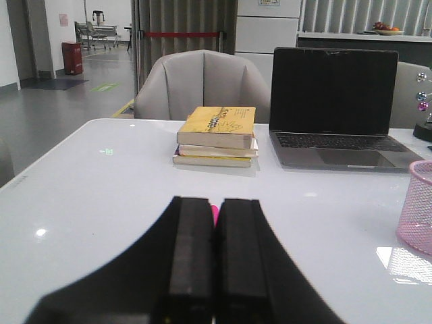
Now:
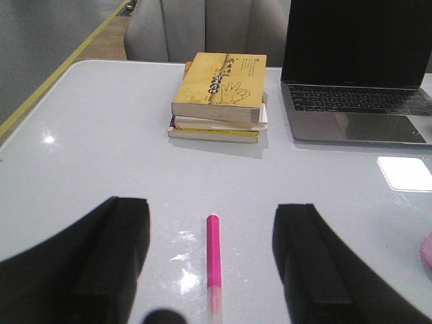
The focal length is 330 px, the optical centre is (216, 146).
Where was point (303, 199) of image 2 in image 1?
[292, 201]
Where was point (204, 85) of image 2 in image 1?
[203, 123]
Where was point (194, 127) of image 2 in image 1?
[195, 154]
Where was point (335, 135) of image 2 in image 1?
[317, 162]
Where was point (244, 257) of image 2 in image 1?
hidden
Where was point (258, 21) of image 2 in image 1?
[247, 94]
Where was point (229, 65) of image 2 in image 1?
[225, 113]
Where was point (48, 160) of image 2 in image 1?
[68, 177]
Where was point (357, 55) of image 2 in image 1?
[330, 107]
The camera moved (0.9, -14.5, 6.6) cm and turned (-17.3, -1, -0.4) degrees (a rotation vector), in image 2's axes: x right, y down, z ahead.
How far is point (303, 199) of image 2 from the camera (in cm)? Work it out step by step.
In image 1: (292, 201)
Lens distortion: small
Without the rotation = (292, 201) rotated by (17.3, 1, 0.4) degrees = (298, 101)
Disparity in y = 101 - 199 = -98 px
Pixels from centre = 101 - 146 = -45 px
Depth = (focal length * move down - pixels from centre * move ahead) / disparity = (330 * (-14.5) - (-45) * 6.6) / (-98) = (-4785 - (-297)) / (-98) = -4488 / (-98) = 45.8 cm
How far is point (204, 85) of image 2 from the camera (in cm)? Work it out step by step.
In image 1: (203, 123)
Lens distortion: small
Without the rotation = (203, 123) rotated by (17.3, 1, 0.4) degrees = (209, 17)
Disparity in y = 17 - 85 = -68 px
Pixels from centre = 17 - 146 = -129 px
Depth = (focal length * move down - pixels from centre * move ahead) / disparity = (330 * (-14.5) - (-129) * 6.6) / (-68) = (-4785 - (-851.4)) / (-68) = -3933.6 / (-68) = 57.8 cm
